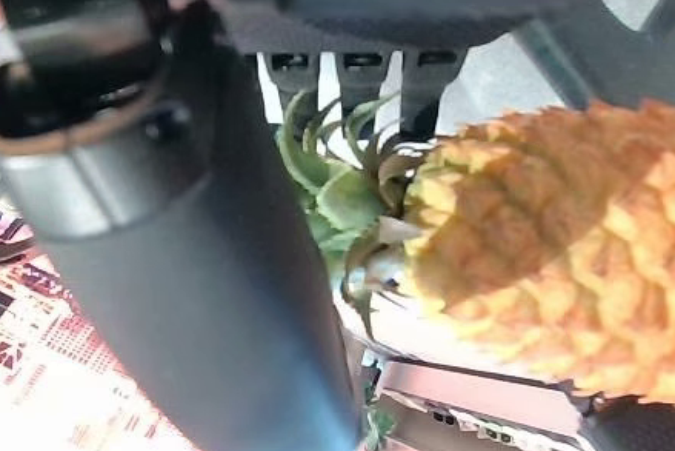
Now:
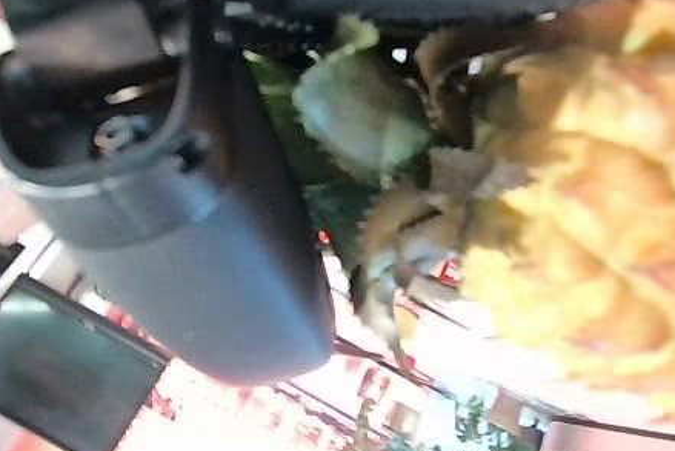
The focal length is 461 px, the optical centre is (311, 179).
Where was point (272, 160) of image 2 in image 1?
moved
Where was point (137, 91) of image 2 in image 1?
moved
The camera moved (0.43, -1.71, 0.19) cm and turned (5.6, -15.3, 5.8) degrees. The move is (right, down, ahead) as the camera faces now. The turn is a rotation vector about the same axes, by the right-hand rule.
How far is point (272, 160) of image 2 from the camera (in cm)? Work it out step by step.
Same point in image 1: it moved, so can't triangulate
Depth by eye ≈ 7.2 cm
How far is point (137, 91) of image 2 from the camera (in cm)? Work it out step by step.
Same point in image 1: it moved, so can't triangulate
Depth by eye ≈ 6.0 cm
